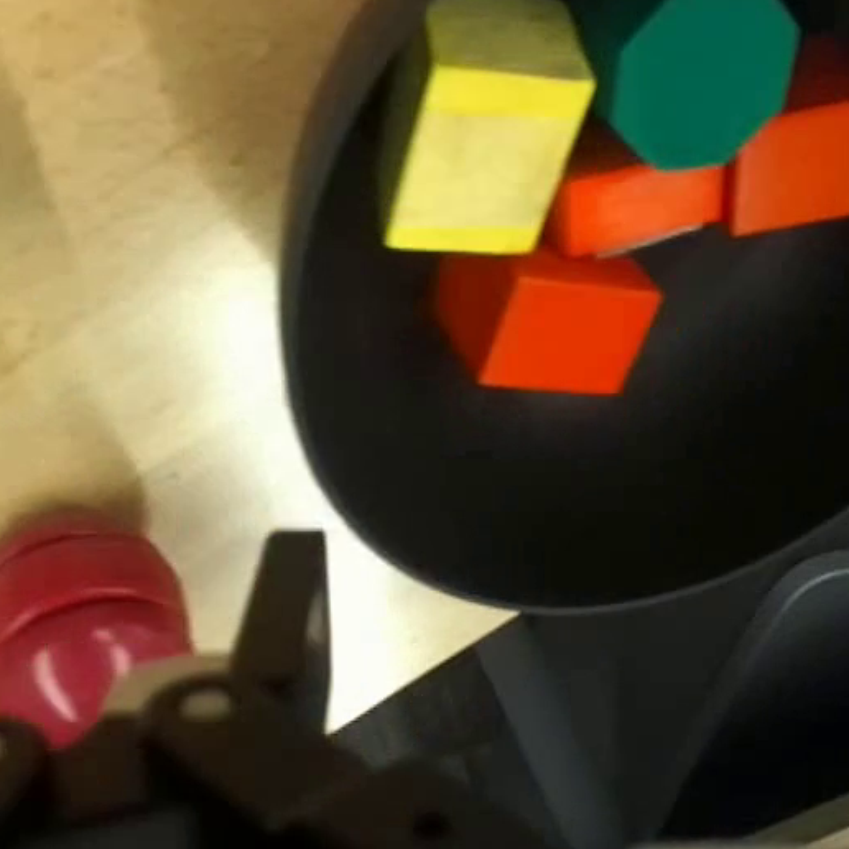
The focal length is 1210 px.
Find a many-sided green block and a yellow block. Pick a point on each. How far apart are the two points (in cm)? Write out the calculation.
Many-sided green block: at (681, 17), depth ~ 22.2 cm
Yellow block: at (491, 74), depth ~ 21.7 cm
Offset across the image ~ 3.7 cm
Depth offset = 22.2 - 21.7 = 0.5 cm
Distance = sqrt(offset across the image**2 + depth offset**2) = sqrt(3.7**2 + 0.5**2) = 3.7 cm
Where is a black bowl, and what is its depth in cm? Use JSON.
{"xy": [550, 502], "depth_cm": 29.0}
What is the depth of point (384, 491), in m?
0.25
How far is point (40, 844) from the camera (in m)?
0.10
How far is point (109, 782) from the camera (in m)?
0.11
